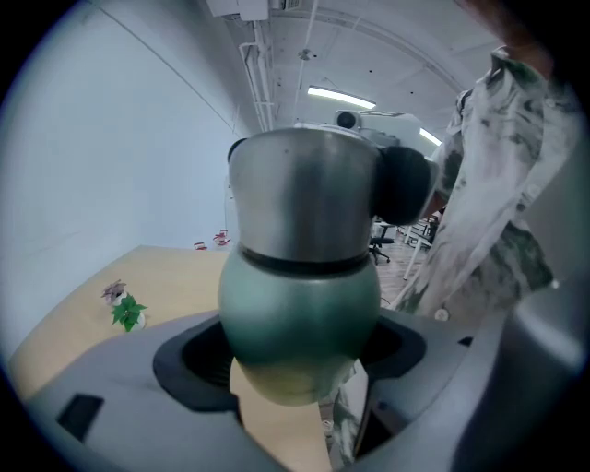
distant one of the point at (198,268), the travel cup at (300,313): the point at (198,268)
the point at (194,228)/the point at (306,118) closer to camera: the point at (194,228)
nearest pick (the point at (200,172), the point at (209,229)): the point at (200,172)
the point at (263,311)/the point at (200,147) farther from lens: the point at (200,147)
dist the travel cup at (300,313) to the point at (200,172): 2.03 m
